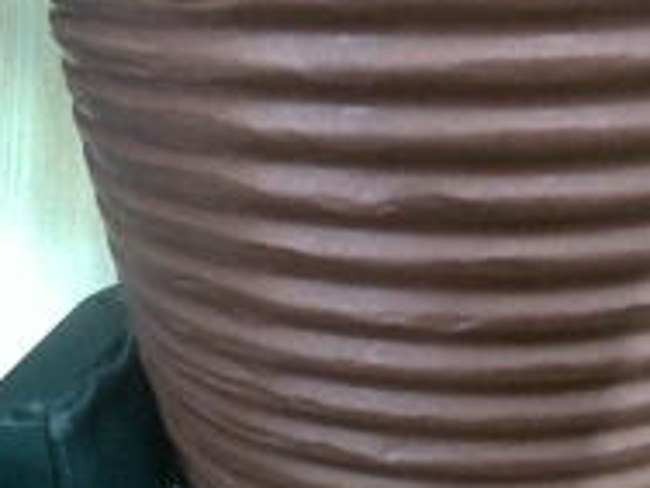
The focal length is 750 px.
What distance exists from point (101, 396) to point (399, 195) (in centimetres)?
3.9

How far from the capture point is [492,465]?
2.10 inches

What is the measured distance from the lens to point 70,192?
0.761 ft

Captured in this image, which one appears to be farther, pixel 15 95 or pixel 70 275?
pixel 15 95

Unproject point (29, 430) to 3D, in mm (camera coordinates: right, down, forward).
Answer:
(-24, 16, 64)

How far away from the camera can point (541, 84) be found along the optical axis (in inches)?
1.68

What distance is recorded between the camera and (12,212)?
0.231m

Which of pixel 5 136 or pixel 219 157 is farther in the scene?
pixel 5 136

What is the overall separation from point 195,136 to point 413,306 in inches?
0.71

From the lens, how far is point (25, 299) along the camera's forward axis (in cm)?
21.3

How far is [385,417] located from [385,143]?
20 millimetres

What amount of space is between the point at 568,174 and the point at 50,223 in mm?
205

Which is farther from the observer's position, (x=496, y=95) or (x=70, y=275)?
(x=70, y=275)

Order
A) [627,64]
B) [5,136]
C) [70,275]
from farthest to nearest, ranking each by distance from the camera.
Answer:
1. [5,136]
2. [70,275]
3. [627,64]

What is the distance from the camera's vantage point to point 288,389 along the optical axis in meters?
0.056

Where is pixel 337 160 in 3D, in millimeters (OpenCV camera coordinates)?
(1, -5, 47)

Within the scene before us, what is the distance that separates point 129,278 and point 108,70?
19 mm

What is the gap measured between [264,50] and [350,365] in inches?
0.86

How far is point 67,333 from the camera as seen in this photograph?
0.080 meters

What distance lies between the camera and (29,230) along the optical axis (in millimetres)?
226

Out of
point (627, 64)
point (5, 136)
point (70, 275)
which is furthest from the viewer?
point (5, 136)

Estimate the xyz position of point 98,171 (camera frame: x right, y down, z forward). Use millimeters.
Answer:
(-18, -6, 63)

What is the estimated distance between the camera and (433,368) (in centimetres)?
5.1
